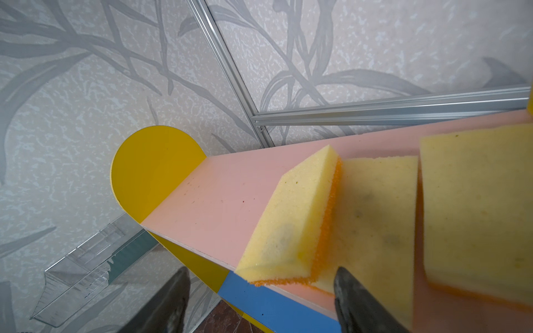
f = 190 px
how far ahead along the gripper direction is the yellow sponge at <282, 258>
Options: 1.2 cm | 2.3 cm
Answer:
2.3 cm
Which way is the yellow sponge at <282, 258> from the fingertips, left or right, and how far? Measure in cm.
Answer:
right by 1.6 cm
